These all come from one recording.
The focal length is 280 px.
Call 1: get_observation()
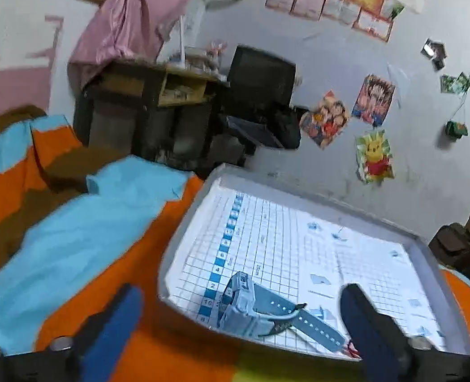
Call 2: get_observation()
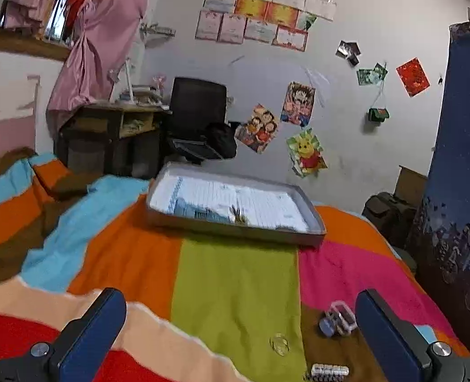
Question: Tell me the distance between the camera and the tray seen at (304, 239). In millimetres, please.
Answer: 506

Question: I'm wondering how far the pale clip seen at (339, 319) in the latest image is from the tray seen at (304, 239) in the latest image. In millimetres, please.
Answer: 170

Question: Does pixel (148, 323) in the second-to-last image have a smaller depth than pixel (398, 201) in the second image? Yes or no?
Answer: Yes.

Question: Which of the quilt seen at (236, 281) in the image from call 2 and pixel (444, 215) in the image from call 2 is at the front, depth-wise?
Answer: quilt seen at (236, 281) in the image from call 2

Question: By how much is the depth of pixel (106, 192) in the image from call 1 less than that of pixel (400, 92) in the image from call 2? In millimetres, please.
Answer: 1746

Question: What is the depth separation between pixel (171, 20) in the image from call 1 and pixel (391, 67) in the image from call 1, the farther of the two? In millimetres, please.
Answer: 396

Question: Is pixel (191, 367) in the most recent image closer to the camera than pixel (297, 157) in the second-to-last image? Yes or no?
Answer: Yes.

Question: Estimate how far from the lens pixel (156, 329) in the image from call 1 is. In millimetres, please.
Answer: 196

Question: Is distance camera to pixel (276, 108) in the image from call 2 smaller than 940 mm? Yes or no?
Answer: No.

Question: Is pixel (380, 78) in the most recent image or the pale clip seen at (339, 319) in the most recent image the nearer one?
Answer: pale clip seen at (339, 319) in the most recent image

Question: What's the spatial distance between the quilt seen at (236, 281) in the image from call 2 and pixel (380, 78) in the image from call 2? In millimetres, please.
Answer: 2494

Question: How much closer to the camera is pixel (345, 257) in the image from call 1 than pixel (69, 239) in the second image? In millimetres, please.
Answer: 143

